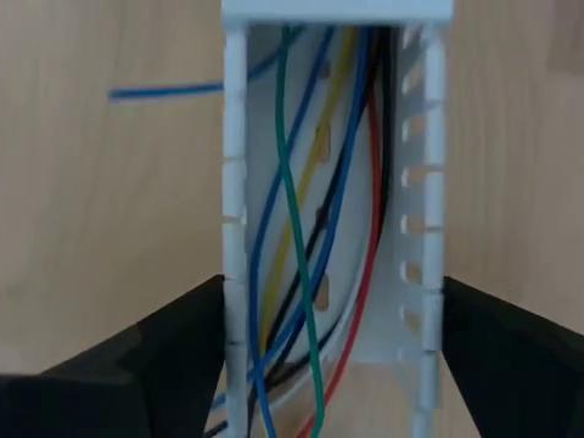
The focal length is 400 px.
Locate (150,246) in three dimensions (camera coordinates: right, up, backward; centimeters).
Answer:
(-4.9, -0.9, -13.6)

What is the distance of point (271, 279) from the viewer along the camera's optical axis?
0.13 metres

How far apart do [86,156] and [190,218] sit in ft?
0.14

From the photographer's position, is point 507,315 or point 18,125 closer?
point 507,315

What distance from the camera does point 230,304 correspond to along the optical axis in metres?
0.09

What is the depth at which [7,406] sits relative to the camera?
3.5 cm

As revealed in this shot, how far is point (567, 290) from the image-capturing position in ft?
0.44

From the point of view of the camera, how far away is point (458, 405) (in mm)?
136

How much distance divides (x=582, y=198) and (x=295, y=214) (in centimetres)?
10.0

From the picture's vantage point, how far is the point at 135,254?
13.6cm

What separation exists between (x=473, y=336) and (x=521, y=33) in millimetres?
110

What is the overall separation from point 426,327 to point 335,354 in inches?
1.82

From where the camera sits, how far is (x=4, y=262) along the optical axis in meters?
0.14

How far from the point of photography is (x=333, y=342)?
0.13 meters

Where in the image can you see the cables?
(297,219)

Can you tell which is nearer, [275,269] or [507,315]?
[507,315]

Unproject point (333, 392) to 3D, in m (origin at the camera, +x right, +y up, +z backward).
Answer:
(0.015, -0.060, -0.135)
